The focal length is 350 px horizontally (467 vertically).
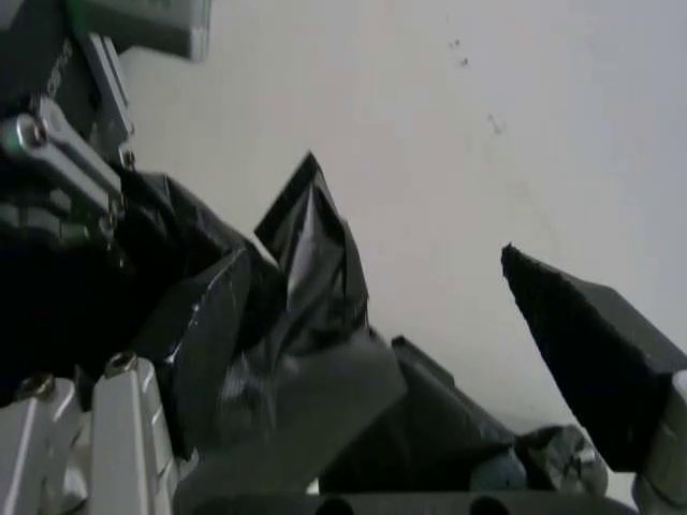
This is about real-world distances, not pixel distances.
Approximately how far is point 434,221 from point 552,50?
0.263m

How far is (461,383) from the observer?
436mm

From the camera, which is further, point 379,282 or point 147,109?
point 147,109

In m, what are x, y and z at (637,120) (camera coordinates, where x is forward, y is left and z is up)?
(0.460, -0.398, 0.140)

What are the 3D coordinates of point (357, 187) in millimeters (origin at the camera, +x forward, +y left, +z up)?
(527, -27, 83)

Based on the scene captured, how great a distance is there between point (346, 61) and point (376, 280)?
288 mm

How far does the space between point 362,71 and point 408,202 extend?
19.2 centimetres

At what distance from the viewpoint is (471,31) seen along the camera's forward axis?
542 millimetres

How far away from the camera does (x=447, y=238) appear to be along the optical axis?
1.578 feet

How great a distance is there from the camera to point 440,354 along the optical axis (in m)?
0.450

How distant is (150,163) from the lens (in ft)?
2.055

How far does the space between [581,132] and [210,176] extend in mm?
564

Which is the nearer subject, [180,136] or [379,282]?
[379,282]

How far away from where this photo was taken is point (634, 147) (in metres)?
0.454

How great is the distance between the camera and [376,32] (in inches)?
22.81

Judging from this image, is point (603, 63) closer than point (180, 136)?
Yes

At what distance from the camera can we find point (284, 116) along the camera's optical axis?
58.4 centimetres
